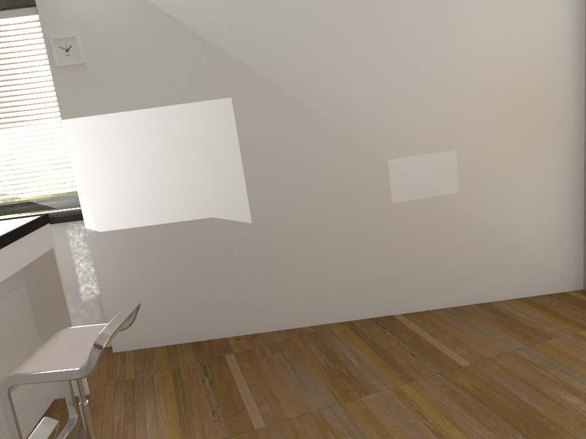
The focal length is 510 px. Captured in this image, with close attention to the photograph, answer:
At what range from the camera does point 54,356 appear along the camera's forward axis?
1.94 m

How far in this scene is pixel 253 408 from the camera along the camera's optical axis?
274 centimetres

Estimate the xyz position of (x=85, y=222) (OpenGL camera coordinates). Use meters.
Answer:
(-1.39, -0.02, -3.40)

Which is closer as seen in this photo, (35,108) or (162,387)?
(162,387)

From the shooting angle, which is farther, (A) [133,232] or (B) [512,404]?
(A) [133,232]

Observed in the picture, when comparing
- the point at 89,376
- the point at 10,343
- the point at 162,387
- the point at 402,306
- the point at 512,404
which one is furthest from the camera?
the point at 402,306

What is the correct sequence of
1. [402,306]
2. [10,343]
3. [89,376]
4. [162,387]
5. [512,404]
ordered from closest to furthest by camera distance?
1. [512,404]
2. [10,343]
3. [162,387]
4. [89,376]
5. [402,306]

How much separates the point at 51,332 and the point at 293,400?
1.48 meters

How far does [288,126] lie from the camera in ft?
10.9

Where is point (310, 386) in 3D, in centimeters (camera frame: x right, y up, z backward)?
(10, -95, -288)

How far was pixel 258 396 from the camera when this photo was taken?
9.31ft

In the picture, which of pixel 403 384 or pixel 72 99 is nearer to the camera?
pixel 403 384

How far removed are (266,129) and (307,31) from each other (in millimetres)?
665

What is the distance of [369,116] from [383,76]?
268 millimetres

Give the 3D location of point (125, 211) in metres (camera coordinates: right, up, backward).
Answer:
(-1.12, 0.06, -3.39)

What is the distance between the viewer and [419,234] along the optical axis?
11.6 ft

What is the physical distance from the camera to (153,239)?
3447 mm

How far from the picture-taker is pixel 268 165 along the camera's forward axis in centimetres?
337

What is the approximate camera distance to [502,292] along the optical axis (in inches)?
144

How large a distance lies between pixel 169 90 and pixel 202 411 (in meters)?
1.95

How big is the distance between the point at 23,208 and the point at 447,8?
3192 millimetres

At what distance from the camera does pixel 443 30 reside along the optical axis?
3.24m

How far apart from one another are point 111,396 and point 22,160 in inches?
70.3
